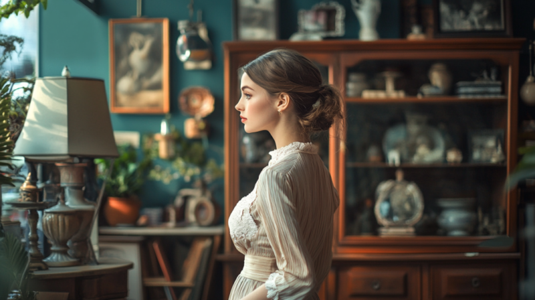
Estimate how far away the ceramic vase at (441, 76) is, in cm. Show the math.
Endpoints: (443, 63), (443, 94)
Physical size ~ 20.3 cm
Size in the image = 94 - 63 = 31 px
Focal length ~ 450 px
Depth = focal length * physical size / size in the image = 450 * 20.3 / 31 = 294.7 cm
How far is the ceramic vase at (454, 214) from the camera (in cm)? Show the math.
Endpoints: (437, 217), (477, 217)
Physical size ~ 25.7 cm
Size in the image = 477 - 437 = 40 px
Depth = focal length * physical size / size in the image = 450 * 25.7 / 40 = 289.1 cm
